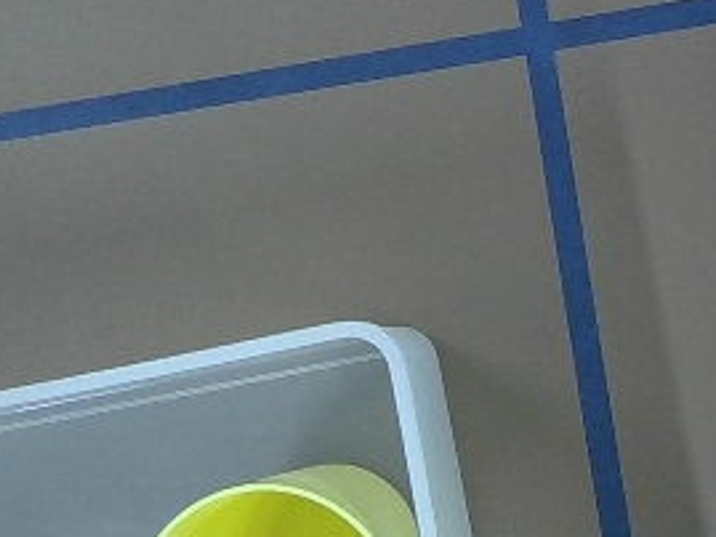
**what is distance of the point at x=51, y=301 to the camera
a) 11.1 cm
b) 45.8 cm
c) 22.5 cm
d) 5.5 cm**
b

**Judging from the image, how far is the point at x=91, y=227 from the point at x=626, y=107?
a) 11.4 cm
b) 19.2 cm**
b

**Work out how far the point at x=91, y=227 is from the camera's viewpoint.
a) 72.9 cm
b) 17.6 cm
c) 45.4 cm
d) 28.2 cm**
c

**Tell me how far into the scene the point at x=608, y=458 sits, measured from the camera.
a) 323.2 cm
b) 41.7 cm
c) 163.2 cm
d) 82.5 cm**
b

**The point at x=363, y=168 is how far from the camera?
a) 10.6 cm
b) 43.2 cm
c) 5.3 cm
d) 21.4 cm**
b

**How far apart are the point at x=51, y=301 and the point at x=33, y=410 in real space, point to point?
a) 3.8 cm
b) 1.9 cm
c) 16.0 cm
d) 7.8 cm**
a

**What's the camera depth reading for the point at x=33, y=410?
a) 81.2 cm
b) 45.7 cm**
b

